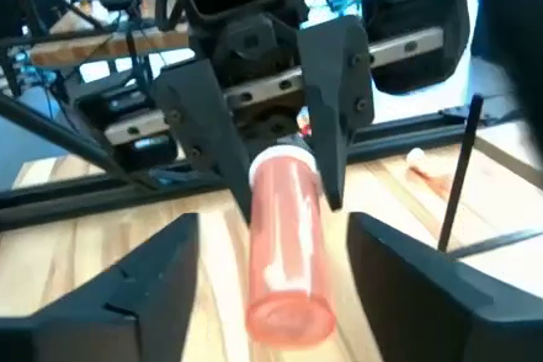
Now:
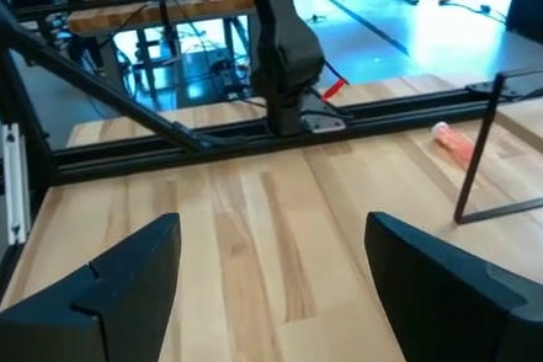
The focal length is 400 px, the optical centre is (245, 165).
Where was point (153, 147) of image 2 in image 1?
[105, 186]
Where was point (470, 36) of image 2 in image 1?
hidden
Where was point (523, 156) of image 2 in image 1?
[507, 185]
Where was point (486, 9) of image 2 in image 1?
hidden
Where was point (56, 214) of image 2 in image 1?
out of view
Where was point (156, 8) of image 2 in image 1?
[123, 39]
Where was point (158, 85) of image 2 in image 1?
hidden
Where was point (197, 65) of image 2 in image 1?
hidden
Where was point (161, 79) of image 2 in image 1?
hidden
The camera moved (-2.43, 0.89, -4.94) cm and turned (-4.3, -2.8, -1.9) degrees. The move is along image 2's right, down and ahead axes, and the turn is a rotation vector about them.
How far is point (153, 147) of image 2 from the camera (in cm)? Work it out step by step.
Same point in image 1: (105, 186)
Lens distortion: small
Corrected for the turn = (105, 186) rotated by (4.3, 2.8, 1.9) degrees = (127, 152)
Shift in x = 127 - 153 = -26 px
Pixels from centre = 127 - 245 = -118 px
Depth = (focal length · move right - pixels from centre · move ahead) / shift = (400 · (-2.43) - (-118) · (-4.94)) / (-26) = (-972 - 582.92) / (-26) = -1554.92 / (-26) = 59.8 cm
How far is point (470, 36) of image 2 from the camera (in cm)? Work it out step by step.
Same point in image 1: hidden, so can't triangulate
Depth by eye ≈ 301.7 cm
